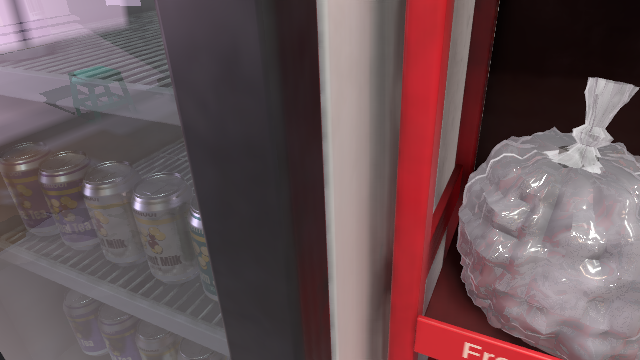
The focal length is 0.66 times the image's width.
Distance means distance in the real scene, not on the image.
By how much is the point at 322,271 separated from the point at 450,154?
46.6 cm

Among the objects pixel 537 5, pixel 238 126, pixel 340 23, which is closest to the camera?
pixel 238 126

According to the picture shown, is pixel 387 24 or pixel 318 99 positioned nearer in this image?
pixel 318 99

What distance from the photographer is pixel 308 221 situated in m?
0.23

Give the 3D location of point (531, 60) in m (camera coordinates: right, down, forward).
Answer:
(0.253, -0.143, 0.512)

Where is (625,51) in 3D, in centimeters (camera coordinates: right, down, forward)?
(33.3, -14.0, 46.7)

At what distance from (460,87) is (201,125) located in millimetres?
521

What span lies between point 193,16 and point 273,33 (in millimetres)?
37

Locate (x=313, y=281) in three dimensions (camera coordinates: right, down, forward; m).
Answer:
(-0.004, 0.061, 0.256)

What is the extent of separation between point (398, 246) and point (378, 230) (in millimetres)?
37

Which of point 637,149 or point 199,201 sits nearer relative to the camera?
point 199,201

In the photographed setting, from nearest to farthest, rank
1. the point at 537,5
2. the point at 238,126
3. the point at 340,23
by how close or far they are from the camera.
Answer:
1. the point at 238,126
2. the point at 340,23
3. the point at 537,5

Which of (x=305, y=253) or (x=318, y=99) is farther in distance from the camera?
(x=305, y=253)

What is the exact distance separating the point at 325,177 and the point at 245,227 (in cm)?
5.6

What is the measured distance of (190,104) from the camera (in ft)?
0.67

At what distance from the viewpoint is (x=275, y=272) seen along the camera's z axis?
0.767 ft

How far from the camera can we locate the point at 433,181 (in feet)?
1.02

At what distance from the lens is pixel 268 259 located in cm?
23.1

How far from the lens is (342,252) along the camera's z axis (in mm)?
294

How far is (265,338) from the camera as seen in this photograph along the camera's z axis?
0.878 feet

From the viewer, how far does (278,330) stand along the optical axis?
257 mm

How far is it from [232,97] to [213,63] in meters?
0.02

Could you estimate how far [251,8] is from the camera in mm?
167
